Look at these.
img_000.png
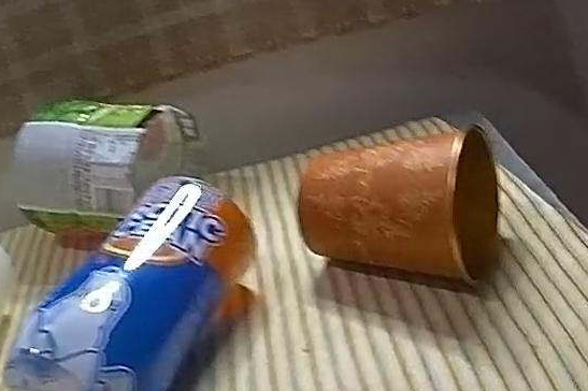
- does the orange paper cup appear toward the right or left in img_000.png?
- Right.
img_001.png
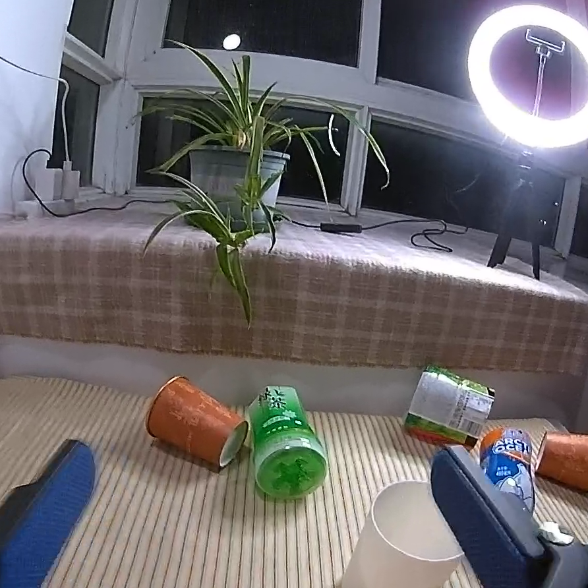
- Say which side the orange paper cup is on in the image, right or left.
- Left.
